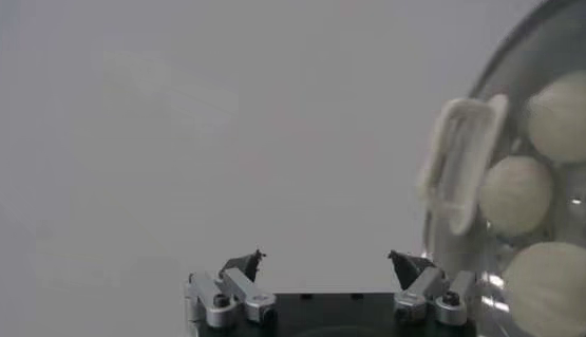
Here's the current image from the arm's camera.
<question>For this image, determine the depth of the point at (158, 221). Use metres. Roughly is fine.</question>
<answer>0.55 m</answer>
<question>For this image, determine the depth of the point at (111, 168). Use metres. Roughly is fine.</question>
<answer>0.56 m</answer>
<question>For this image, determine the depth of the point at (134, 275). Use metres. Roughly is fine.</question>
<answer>0.53 m</answer>
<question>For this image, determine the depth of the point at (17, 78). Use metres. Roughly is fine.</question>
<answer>0.56 m</answer>
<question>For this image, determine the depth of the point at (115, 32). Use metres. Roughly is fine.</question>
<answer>0.60 m</answer>
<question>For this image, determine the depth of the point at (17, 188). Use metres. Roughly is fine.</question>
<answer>0.54 m</answer>
